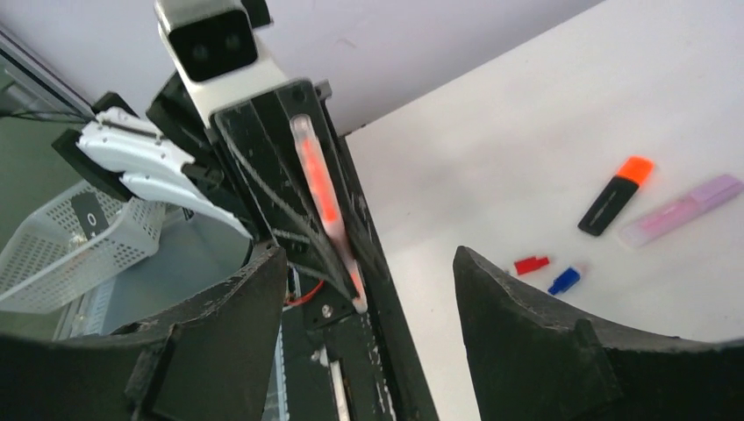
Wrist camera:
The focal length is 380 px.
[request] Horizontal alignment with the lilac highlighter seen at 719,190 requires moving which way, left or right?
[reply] right
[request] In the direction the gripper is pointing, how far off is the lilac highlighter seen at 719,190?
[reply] About 15.7 cm along the axis.
